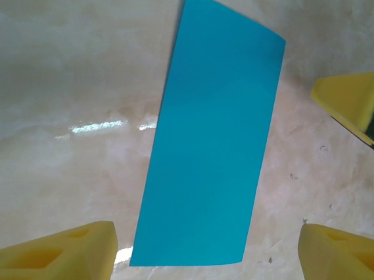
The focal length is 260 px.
### Estimate the distance between the camera and the paper at <210, 139>. In inches, please. Roughly is fine.
Roughly 8 in from the viewpoint.

### The paper at <210, 139>, length end to end? In inches, please. Roughly is fine.
That's around 8 in.

